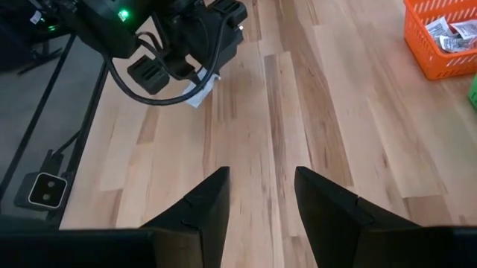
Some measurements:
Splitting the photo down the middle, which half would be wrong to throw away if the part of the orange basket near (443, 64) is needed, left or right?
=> right
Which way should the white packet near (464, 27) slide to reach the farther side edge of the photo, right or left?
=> left
